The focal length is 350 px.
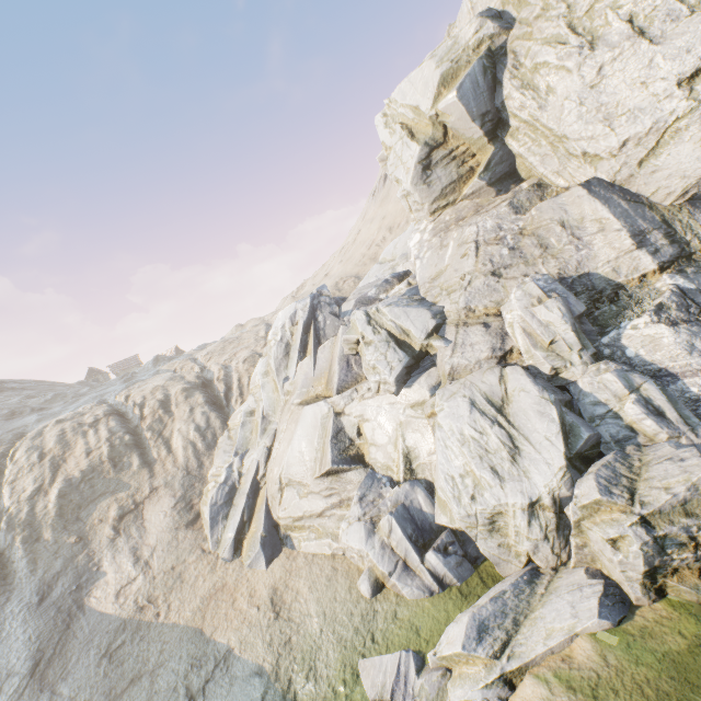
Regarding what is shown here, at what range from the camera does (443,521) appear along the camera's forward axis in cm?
1247

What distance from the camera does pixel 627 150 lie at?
1427 cm

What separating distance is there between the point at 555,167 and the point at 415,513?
16847mm

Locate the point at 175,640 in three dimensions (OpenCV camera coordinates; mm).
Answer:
(-7001, 11611, 14047)

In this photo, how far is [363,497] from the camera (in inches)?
581

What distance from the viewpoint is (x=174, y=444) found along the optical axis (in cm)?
2703

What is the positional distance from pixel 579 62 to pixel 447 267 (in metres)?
9.55

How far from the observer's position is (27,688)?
13.8 meters

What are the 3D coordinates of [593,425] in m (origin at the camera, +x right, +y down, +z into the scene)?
(7.93, 2.45, 11.45)

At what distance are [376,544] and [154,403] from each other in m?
27.1

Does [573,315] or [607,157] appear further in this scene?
[607,157]

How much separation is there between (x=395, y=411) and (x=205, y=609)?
11727 millimetres

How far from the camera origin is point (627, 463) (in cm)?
947

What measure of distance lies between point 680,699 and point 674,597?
224 centimetres

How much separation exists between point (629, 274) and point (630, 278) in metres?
0.18

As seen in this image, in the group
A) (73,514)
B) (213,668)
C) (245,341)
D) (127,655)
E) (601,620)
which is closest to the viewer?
(601,620)

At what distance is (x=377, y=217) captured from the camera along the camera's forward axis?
196 ft

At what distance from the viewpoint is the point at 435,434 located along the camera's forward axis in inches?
581

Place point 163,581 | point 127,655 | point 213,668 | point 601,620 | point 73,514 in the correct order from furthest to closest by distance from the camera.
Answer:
point 73,514 → point 163,581 → point 127,655 → point 213,668 → point 601,620

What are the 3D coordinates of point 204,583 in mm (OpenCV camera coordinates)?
(-6740, 10729, 16156)

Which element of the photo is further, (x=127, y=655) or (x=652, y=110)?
(x=127, y=655)

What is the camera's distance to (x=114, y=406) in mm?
35812

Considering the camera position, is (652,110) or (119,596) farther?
(119,596)
